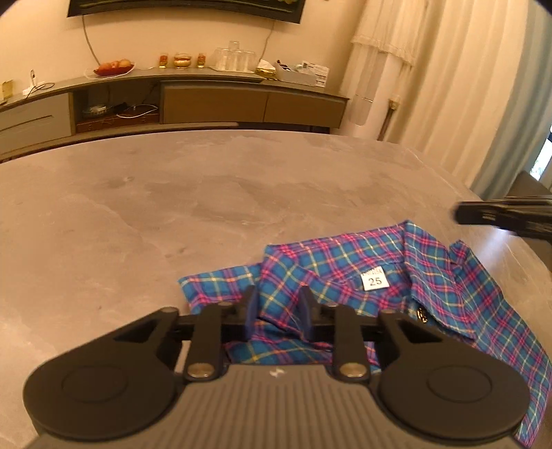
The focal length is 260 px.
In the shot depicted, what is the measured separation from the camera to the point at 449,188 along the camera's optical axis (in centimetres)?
49.6

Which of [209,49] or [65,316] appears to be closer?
[65,316]

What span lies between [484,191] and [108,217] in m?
1.867

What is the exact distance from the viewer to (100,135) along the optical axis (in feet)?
3.283

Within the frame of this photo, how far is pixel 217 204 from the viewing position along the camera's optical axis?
24.6cm

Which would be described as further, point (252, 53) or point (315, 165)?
point (252, 53)

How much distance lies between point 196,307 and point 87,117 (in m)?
1.476

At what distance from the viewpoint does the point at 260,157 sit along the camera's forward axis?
351 mm

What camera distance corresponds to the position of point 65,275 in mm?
142

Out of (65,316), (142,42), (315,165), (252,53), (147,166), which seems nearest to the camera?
(65,316)

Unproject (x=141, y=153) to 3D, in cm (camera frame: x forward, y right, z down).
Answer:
(29.5, -18.3, -10.9)

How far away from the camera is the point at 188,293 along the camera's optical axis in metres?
0.156

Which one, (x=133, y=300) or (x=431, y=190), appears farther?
(x=431, y=190)

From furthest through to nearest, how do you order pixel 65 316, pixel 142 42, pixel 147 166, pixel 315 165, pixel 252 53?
pixel 252 53 > pixel 142 42 > pixel 315 165 > pixel 147 166 > pixel 65 316

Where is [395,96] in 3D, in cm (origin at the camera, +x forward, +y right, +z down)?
(153.8, 85.4, -100.9)

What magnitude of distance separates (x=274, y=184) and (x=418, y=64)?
187.6 cm

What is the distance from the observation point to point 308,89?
57.37 inches

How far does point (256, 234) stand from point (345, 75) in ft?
6.093

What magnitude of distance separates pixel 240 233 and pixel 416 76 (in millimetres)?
1947

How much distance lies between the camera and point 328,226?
0.858 feet

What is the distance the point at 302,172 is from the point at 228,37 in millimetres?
1536

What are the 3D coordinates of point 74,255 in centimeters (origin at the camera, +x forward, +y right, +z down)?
(15.7, -16.4, 1.6)

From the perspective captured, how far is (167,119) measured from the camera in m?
1.184
